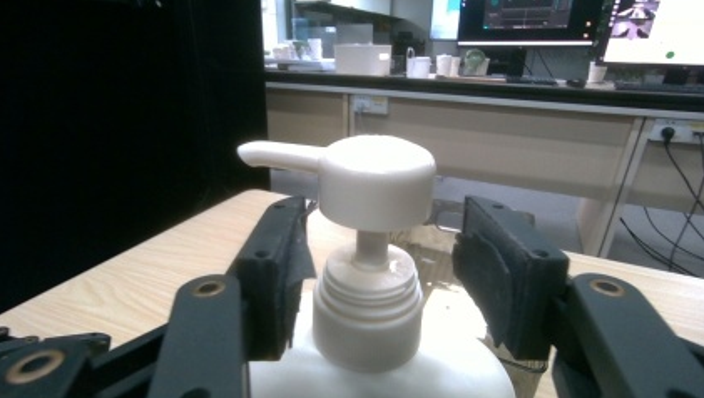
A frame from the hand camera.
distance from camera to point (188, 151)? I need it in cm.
Around 153.7 cm
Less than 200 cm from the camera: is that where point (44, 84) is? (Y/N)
Y
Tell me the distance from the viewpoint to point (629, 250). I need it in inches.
Around 66.6 in
